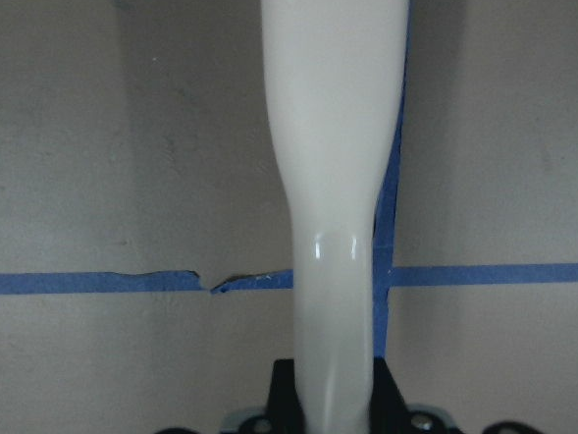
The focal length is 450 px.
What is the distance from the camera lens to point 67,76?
0.179 metres

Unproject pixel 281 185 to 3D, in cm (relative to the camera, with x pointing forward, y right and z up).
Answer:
(19.7, -0.3, 1.4)

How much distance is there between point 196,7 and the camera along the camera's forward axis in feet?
0.573

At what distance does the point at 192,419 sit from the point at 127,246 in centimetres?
9.6

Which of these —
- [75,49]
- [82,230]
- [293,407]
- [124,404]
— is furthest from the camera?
[124,404]

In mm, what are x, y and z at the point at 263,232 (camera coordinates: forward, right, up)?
(202, -11, -7)

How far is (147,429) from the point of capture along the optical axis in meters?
0.229

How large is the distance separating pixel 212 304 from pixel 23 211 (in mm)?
90

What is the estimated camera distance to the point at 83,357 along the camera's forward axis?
216 mm

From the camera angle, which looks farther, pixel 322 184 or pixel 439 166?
pixel 439 166

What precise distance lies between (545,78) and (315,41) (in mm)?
120

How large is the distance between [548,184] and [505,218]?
2.4cm

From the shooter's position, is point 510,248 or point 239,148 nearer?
point 239,148

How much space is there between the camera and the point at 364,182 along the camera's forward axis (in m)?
0.136

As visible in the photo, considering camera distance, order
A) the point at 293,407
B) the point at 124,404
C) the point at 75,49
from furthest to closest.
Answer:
the point at 124,404, the point at 75,49, the point at 293,407

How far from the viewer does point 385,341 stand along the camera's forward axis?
0.729 ft

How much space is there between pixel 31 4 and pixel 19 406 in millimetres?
182

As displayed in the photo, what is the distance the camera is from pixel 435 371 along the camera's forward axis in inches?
9.02

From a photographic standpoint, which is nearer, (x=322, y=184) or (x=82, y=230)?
(x=322, y=184)

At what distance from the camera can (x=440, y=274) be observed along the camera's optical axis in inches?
8.39

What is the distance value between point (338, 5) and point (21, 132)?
0.451 ft

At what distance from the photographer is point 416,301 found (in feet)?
0.711

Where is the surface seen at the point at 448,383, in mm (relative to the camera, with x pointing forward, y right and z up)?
(232, 83, -86)
